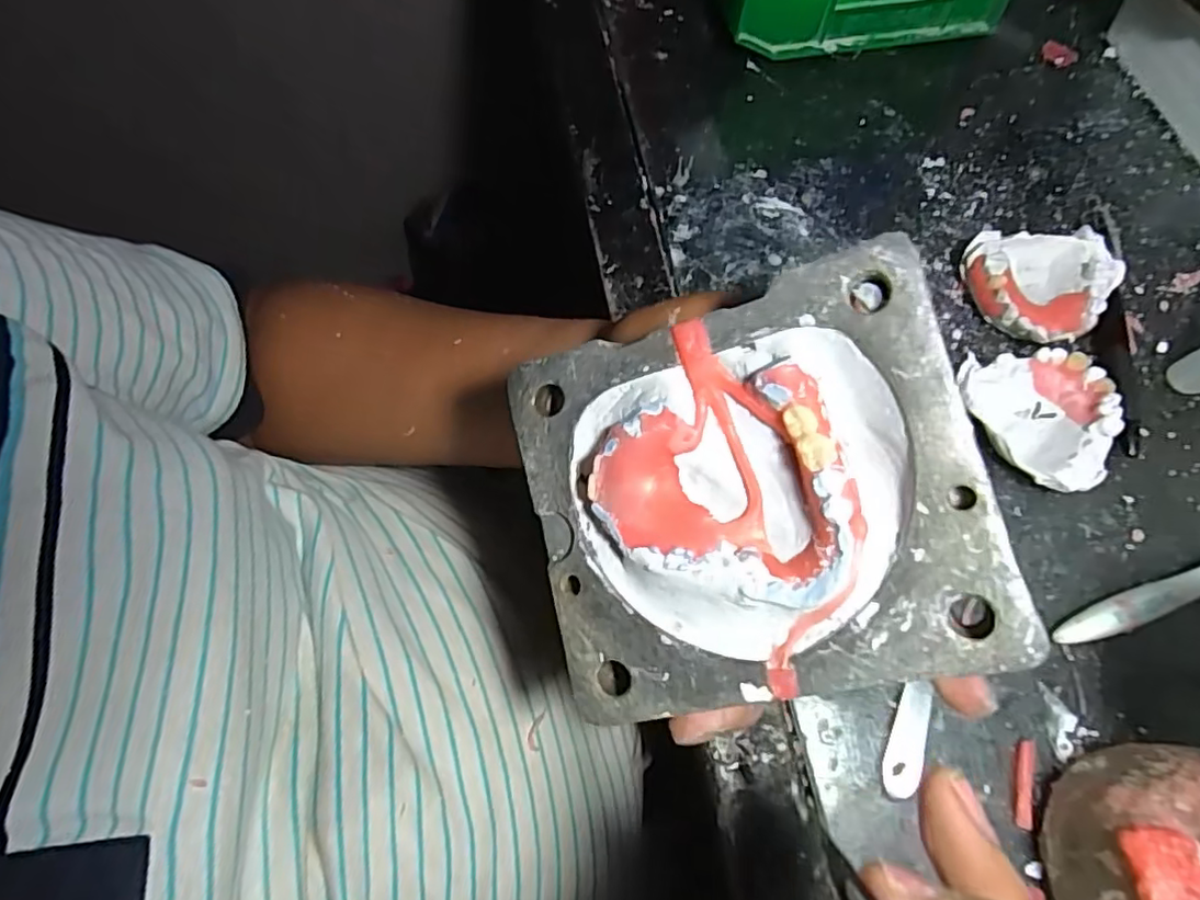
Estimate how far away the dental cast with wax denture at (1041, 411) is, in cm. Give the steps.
Edges: (966, 409), (1123, 409)
Real size ≈ 6.9 cm
Apparent size = 1123 − 966 = 157 px
Focal length ≈ 670 px
Depth = focal length × real size / apparent size = 670 × 6.9 / 157 = 29.4 cm
